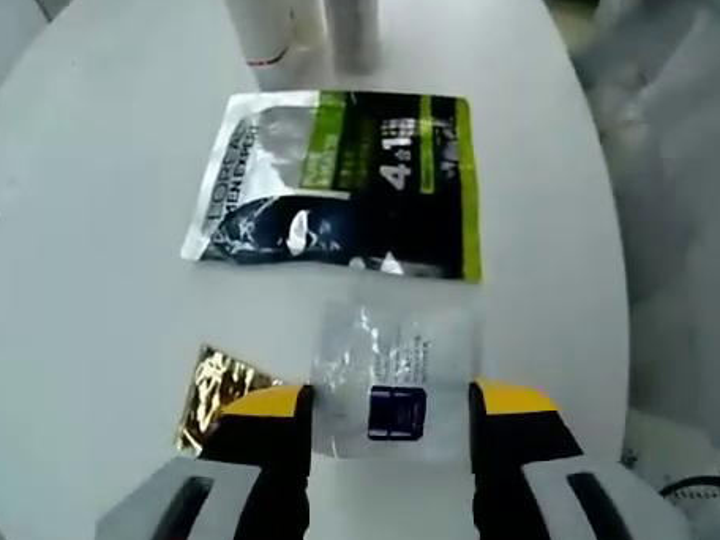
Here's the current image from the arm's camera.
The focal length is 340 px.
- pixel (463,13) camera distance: 22 centimeters
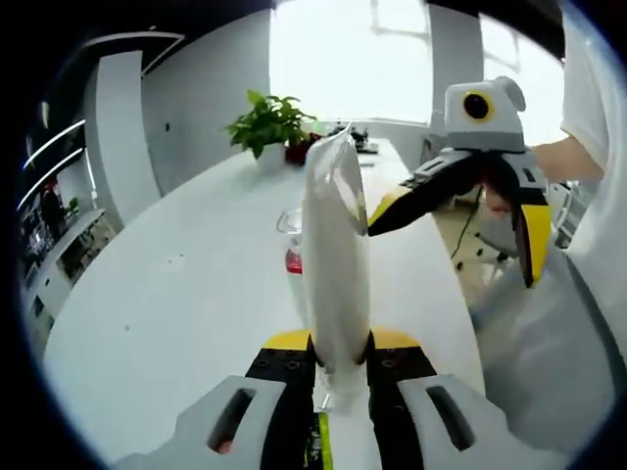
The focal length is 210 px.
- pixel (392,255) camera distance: 38 centimeters
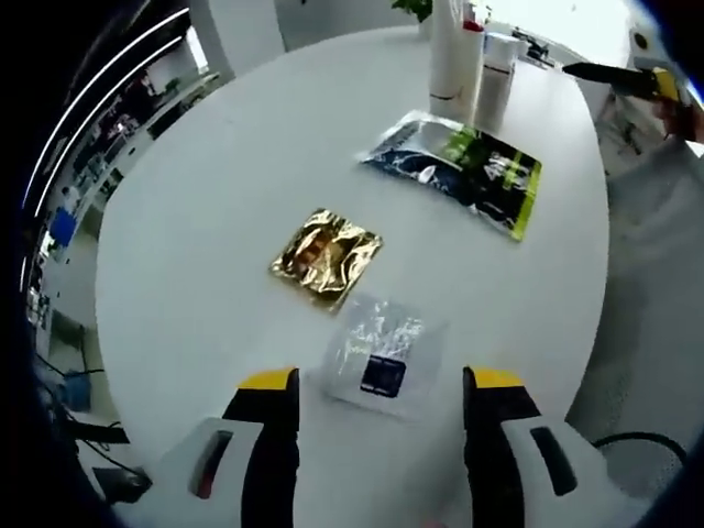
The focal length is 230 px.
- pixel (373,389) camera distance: 12 centimeters
